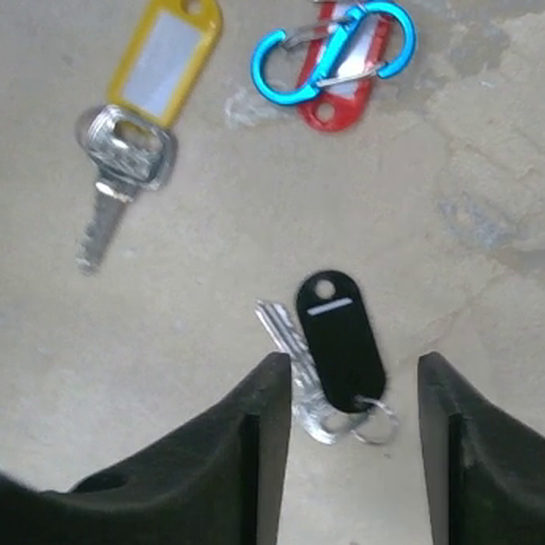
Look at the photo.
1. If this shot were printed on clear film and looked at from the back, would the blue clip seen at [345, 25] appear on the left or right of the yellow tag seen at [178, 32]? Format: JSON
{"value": "left"}
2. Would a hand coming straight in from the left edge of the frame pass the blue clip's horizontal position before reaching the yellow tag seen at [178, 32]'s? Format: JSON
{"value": "no"}
